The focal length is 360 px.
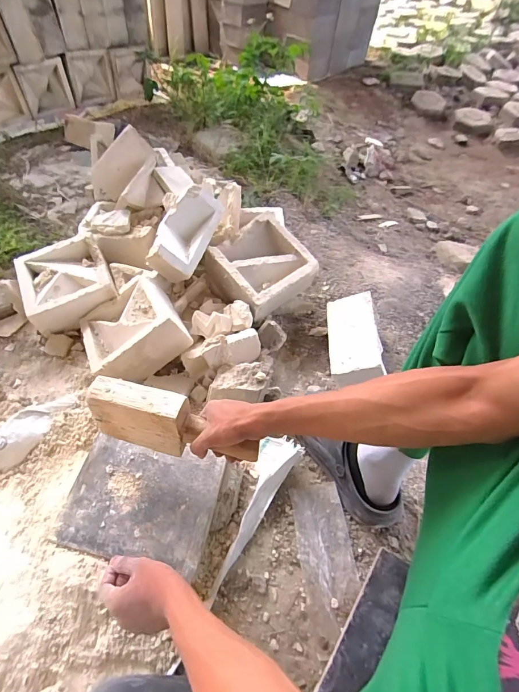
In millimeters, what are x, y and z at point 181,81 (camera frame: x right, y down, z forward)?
(-305, -990, 1404)

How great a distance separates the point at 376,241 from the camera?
142.8cm

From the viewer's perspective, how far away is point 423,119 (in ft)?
7.777

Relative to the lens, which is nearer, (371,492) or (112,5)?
(371,492)

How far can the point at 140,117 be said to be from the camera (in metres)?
1.609

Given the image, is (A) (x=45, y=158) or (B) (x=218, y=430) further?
(A) (x=45, y=158)

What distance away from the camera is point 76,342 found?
821 millimetres

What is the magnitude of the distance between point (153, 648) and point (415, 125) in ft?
8.963

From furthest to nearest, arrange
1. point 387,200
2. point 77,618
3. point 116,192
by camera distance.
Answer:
point 387,200, point 116,192, point 77,618

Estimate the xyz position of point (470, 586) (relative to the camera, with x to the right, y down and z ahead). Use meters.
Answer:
(0.178, 0.207, 0.319)

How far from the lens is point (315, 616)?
0.556 m

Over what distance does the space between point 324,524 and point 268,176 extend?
1167 mm

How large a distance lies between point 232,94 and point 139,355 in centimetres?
140.4

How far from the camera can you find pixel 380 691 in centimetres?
31.2

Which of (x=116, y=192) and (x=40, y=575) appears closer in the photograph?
(x=40, y=575)

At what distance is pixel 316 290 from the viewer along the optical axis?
3.387 feet

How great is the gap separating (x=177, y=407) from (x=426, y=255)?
1271 mm

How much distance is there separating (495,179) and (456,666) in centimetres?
232.5

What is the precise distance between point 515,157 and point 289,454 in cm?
238.4

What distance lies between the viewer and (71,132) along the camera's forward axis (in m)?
1.393

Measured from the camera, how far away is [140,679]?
437 mm

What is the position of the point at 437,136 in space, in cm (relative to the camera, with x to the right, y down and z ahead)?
(100.5, -119.6, 227.6)

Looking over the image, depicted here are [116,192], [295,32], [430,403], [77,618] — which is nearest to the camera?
[430,403]
